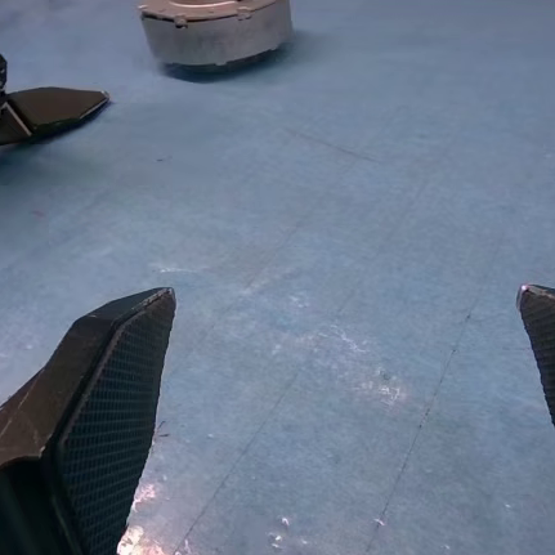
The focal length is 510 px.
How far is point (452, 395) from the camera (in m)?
0.153
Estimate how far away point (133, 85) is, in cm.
32.9
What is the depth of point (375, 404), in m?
0.154
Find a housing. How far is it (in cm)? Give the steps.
Position in the image: (215, 22)
Edges: (144, 28), (290, 13)
Span in pixels = √((290 - 144)² + (28 - 13)²) = 147 px
True span ≈ 9.1 cm
Distance = focal length · true span / span in pixels = 510 · 9.1 / 147 = 31.6 cm
